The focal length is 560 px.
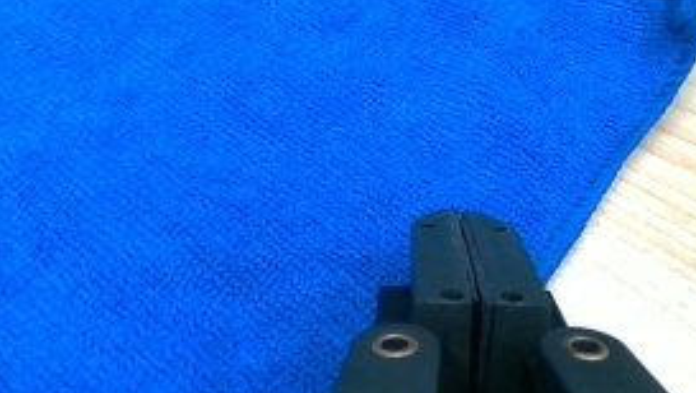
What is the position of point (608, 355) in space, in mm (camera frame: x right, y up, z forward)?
(32, -19, 63)

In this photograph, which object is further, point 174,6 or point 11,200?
point 174,6

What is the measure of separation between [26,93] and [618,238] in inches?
5.84

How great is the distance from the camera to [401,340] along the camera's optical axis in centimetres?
7.0

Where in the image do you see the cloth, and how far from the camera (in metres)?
(131, 126), 0.144 metres

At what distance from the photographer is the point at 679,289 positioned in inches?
4.37

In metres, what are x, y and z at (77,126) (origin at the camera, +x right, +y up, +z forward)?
(-0.065, 0.017, 0.144)

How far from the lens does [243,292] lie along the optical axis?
0.118 meters

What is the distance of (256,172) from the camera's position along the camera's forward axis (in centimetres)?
13.5

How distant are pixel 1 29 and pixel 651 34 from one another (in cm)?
17.8

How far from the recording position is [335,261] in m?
0.111

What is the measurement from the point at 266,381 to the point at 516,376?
0.138 ft

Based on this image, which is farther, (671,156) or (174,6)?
(174,6)

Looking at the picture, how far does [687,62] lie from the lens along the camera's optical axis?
0.470 ft

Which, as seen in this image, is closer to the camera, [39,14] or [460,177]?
[460,177]

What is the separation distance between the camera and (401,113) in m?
0.141

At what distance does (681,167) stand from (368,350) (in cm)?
10.4

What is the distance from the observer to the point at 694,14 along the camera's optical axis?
0.487ft
